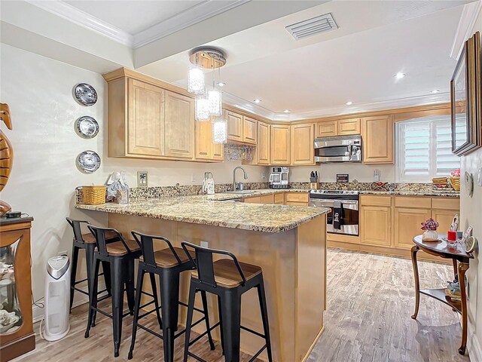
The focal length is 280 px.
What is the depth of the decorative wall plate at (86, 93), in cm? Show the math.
Edges: (72, 95), (97, 95)
Real size ≈ 24.9 cm
Size in the image = 97 - 72 = 25 px
Distance from the camera = focal length × real size / size in the image = 280 × 24.9 / 25 = 278.9 cm
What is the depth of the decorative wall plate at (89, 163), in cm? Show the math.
Edges: (75, 161), (101, 161)
Real size ≈ 25.5 cm
Size in the image = 101 - 75 = 26 px
Distance from the camera = focal length × real size / size in the image = 280 × 25.5 / 26 = 274.6 cm
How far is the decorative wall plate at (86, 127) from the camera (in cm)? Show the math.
Edges: (74, 127), (99, 127)
Real size ≈ 25.1 cm
Size in the image = 99 - 74 = 25 px
Distance from the camera = focal length × real size / size in the image = 280 × 25.1 / 25 = 281.1 cm
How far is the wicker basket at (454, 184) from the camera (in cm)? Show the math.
Edges: (454, 176), (454, 190)
Real size ≈ 17.6 cm
Size in the image = 190 - 176 = 14 px
Distance from the camera = focal length × real size / size in the image = 280 × 17.6 / 14 = 352.0 cm
